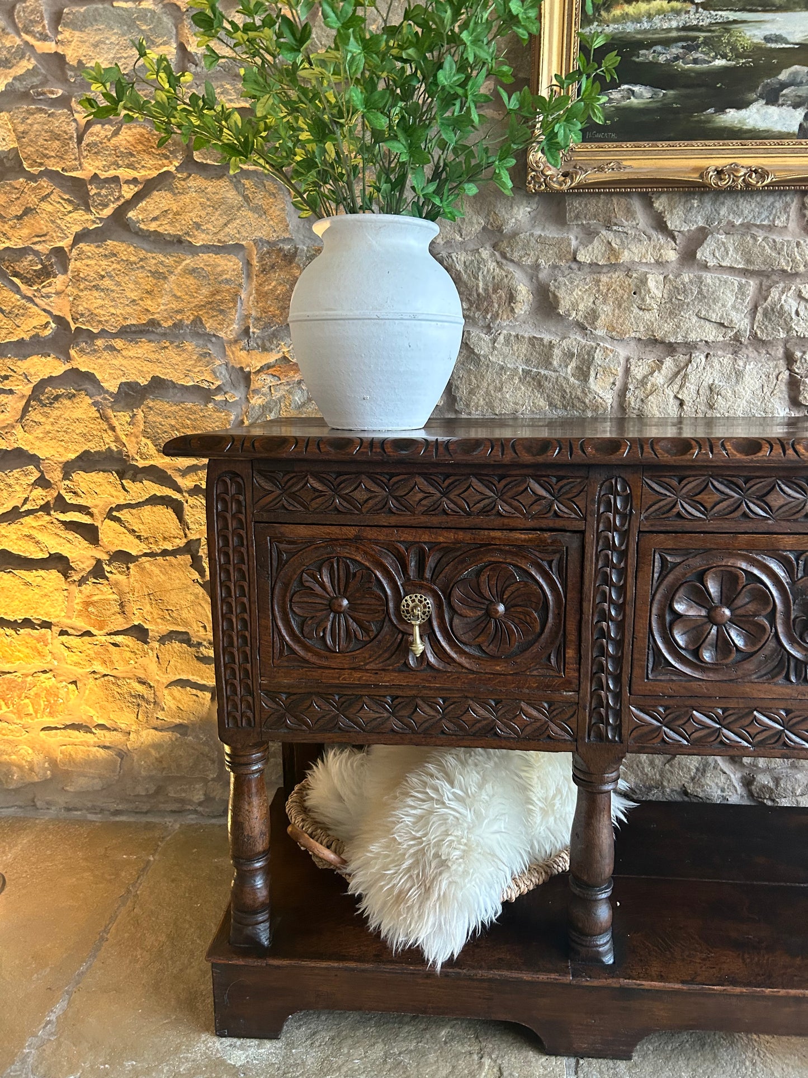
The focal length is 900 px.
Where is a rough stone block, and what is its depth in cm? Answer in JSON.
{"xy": [656, 305], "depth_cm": 161.2}
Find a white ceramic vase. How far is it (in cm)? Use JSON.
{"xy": [375, 324], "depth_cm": 124.6}
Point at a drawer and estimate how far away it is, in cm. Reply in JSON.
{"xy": [459, 585], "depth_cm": 120.2}
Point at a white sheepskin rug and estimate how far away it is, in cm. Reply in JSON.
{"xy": [442, 832], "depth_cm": 135.3}
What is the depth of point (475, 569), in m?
1.200
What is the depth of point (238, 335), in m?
1.703
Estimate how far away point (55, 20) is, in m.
1.639
